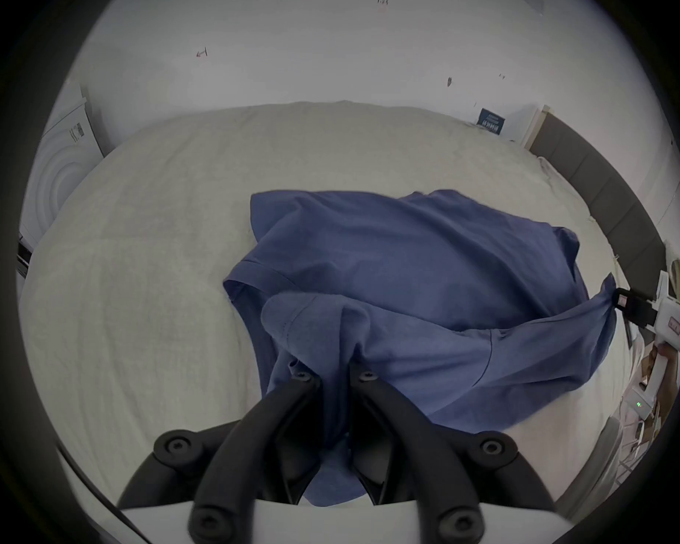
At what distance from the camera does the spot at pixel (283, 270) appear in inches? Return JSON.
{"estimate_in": 6.4}
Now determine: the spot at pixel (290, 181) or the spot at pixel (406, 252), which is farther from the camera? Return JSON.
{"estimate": "spot at pixel (290, 181)"}
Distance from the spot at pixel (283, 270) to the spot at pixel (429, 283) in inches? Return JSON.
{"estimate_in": 5.1}
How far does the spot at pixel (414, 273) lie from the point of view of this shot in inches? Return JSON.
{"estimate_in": 7.3}
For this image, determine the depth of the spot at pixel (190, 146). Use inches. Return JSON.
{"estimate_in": 13.3}
